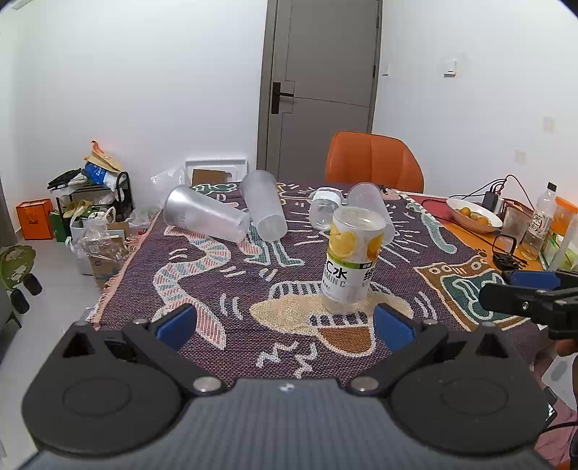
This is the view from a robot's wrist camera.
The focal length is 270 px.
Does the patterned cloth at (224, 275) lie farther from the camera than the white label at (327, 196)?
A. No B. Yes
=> A
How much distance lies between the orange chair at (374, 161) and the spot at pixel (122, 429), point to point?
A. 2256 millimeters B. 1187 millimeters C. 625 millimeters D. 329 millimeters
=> B
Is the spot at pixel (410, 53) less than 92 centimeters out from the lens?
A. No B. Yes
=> A
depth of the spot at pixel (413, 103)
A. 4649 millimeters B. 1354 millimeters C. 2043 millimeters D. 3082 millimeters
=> B
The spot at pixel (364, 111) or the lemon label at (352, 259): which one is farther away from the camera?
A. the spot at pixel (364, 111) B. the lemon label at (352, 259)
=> A
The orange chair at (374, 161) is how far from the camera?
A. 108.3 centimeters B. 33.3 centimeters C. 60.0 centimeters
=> A
